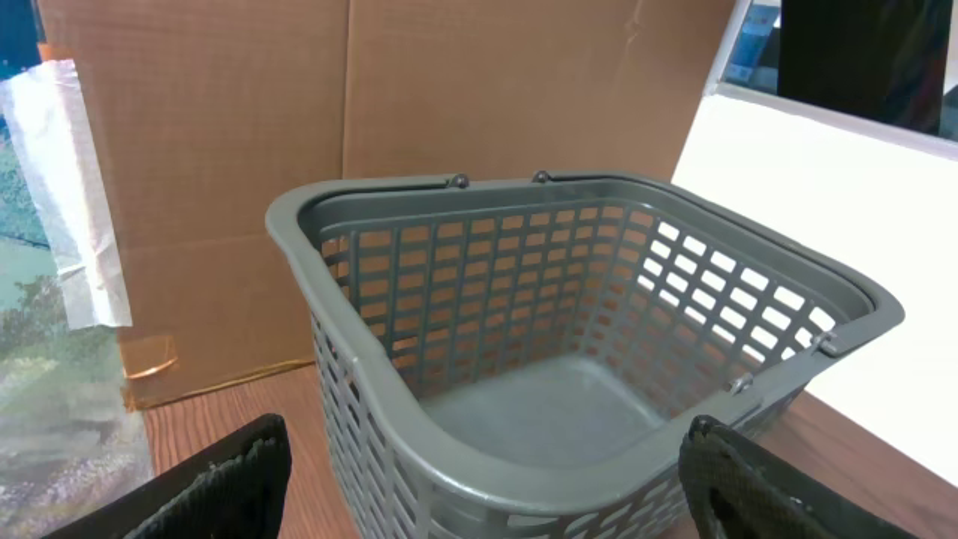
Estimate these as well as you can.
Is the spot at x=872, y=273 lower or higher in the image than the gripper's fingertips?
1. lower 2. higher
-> 2
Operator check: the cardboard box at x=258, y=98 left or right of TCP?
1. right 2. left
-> 2
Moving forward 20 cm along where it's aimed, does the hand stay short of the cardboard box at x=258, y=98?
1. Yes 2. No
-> 1
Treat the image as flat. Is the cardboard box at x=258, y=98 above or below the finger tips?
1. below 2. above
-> 2
